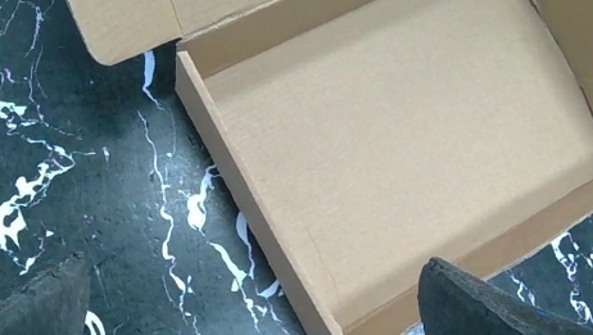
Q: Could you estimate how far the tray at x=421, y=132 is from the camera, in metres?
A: 0.371 m
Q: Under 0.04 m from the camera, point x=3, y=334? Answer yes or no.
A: no
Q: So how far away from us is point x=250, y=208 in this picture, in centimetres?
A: 29.2 cm
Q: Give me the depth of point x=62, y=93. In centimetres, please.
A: 32.5 cm
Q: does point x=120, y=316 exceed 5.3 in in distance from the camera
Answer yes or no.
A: yes
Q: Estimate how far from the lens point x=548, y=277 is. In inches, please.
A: 14.7 in
